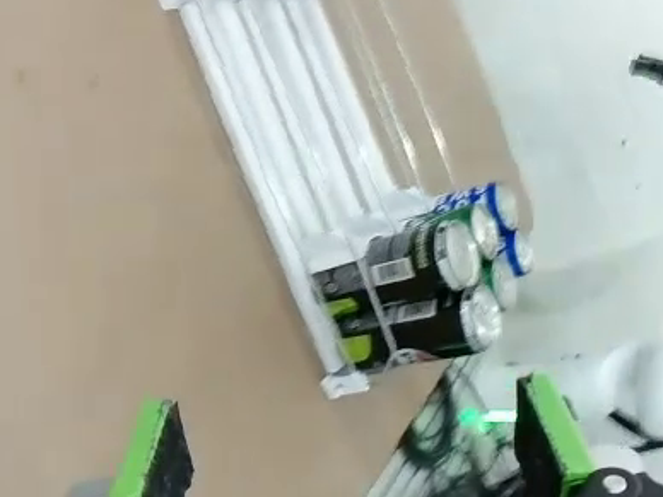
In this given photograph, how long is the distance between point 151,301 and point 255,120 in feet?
0.639

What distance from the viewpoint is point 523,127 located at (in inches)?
78.35

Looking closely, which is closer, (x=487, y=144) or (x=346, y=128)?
(x=346, y=128)

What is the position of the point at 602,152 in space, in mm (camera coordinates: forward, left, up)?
(1881, -885, 306)

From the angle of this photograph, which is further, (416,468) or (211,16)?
(416,468)

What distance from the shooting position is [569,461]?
10.8 cm

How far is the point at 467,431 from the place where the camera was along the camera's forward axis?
40.11 inches

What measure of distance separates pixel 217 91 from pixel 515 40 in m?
1.649

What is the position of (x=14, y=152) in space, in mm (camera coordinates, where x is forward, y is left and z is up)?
(347, 196, 56)

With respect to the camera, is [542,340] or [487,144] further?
[542,340]

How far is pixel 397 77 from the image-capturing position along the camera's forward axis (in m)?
0.770

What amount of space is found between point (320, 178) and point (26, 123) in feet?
0.945

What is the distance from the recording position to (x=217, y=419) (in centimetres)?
43.5

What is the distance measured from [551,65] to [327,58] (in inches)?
57.86

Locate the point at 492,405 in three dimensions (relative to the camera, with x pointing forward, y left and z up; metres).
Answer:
(1.030, -0.277, -0.276)

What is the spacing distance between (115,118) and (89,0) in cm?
9.4

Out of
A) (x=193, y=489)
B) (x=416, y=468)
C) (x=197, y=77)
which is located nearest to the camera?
(x=193, y=489)

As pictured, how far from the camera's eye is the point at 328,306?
1.727ft

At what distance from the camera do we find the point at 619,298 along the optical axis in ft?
6.568

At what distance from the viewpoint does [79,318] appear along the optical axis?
0.365 m

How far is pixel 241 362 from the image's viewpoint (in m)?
0.466

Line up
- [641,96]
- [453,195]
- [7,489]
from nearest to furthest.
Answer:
[7,489]
[453,195]
[641,96]

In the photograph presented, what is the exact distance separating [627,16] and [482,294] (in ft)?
5.296
